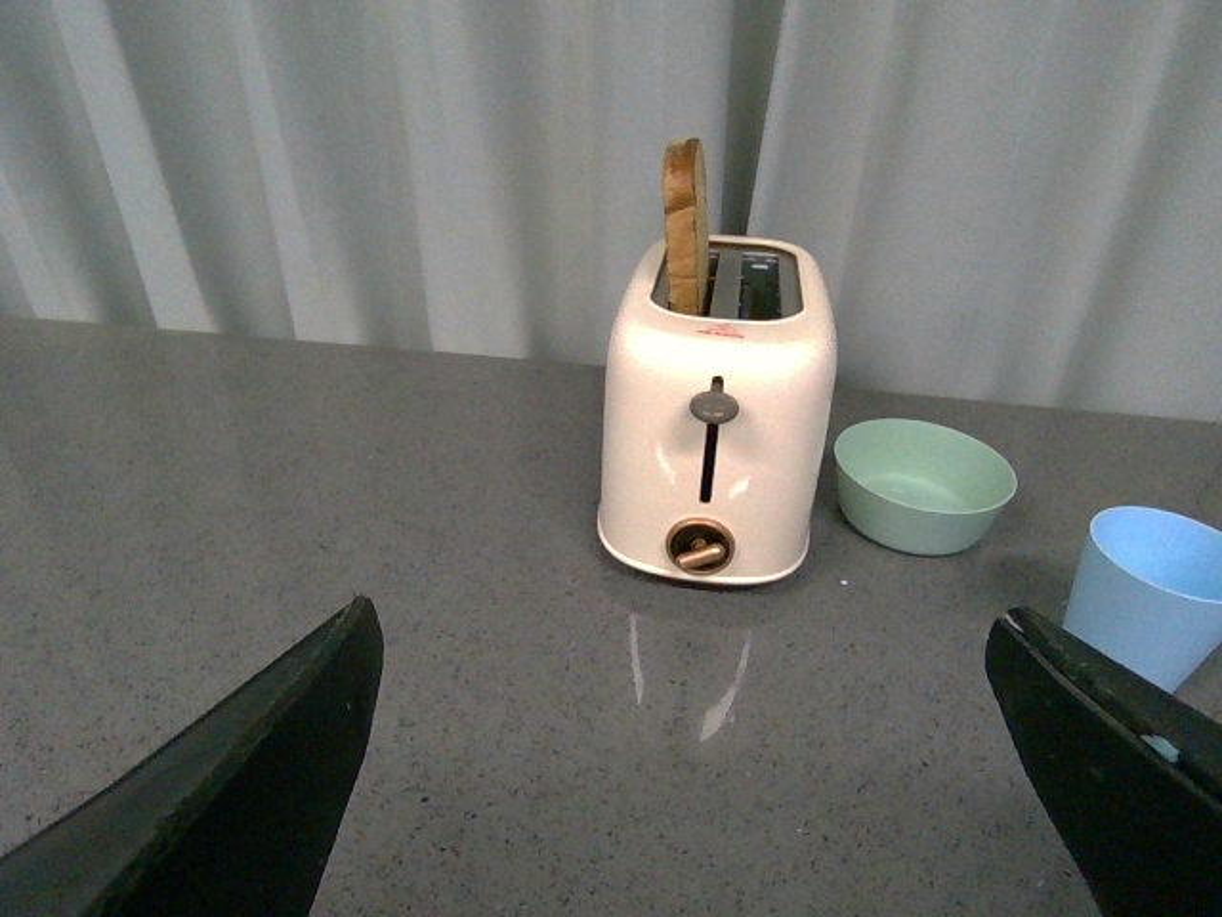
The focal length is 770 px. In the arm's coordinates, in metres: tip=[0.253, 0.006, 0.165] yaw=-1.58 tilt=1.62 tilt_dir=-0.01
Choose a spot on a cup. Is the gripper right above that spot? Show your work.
Cup: at (1148, 583)
Where the gripper would land: below the image
Offset right in the image ≈ 0.255 m
Offset up in the image ≈ 0.217 m
Image right, in the arm's axes = (cos(yaw), sin(yaw)) = (cos(-1.58), sin(-1.58)) = (-0.009, -1.000)
Image up, in the arm's axes = (-sin(yaw), cos(yaw)) = (1.000, -0.009)
Move = offset right × image right + offset up × image up = 0.255 × (-0.009, -1.000) + 0.217 × (1.000, -0.009) = (0.215, -0.257) m
Goal = tip + move = (0.253, 0.006) + (0.215, -0.257) = (0.468, -0.251) m
Length of the move = √(0.215² + (-0.257)²) = 0.335 m
Lined up (within 0.02 m)? 0.335 ≥ 0.02, so no
